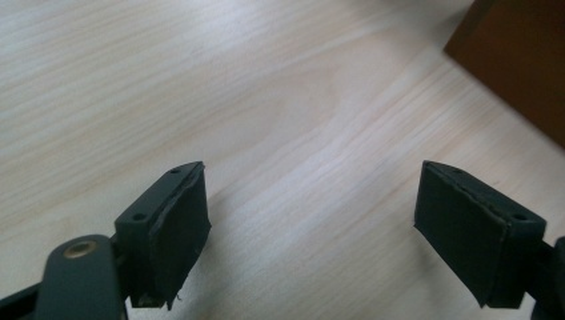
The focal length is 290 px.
<question>From the viewpoint of this shot, is the box at (520, 74) under 5 centimeters away?</question>
<answer>no</answer>
<question>When you look at this picture and think about how far things are from the camera, which would you say is nearer, the spot at pixel (75, 108) or the spot at pixel (143, 208)?</question>
<answer>the spot at pixel (143, 208)</answer>
<question>Of the two, the spot at pixel (351, 48) and the spot at pixel (140, 256), which is closest to the camera?</question>
<answer>the spot at pixel (140, 256)</answer>
<question>Out of the spot at pixel (315, 99) and the spot at pixel (352, 303), which is closer in?</question>
<answer>the spot at pixel (352, 303)</answer>
<question>i need the depth for the spot at pixel (404, 183)</question>
<answer>11.9 centimeters</answer>
<question>Please compute the straight-line distance between the spot at pixel (352, 303) and the spot at pixel (143, 208).</question>
<answer>7.7 centimeters</answer>
<question>In three-dimensional space, how far apart are the spot at pixel (351, 48) and the box at (520, 74)?</question>
<answer>7.4 centimeters</answer>
<question>Give me the direct distance from the spot at pixel (140, 256) to the spot at pixel (404, 183).</question>
<answer>10.0 centimeters</answer>
